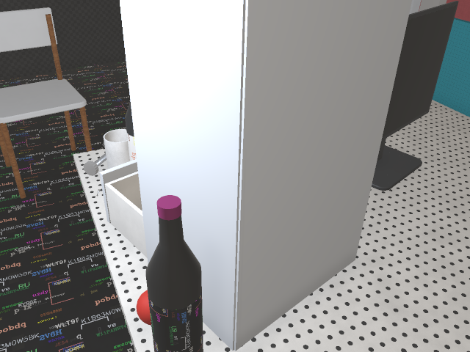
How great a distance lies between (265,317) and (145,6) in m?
0.513

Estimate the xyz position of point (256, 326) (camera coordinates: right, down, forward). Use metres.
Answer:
(0.036, 0.249, 0.740)

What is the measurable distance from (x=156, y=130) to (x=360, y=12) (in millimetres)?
324

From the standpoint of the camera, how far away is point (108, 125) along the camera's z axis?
311.6 centimetres

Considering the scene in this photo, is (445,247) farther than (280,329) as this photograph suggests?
Yes

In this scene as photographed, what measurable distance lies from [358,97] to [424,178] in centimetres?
63.5

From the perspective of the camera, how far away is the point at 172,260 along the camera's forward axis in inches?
22.76

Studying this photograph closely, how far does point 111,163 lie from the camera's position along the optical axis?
115.9cm

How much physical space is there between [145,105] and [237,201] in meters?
0.215

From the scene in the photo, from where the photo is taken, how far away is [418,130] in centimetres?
143.9

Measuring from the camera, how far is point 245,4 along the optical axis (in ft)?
1.460

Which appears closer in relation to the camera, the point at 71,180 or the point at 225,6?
the point at 225,6

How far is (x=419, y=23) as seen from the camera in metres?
1.068

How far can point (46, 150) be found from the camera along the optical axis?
2.796m

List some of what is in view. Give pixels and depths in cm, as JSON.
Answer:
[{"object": "bottle", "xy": [174, 285], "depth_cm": 58.3}]

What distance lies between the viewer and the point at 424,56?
1.163 meters

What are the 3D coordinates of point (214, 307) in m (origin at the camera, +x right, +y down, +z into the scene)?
(-0.032, 0.212, 0.720)

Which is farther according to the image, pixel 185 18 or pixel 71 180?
pixel 71 180
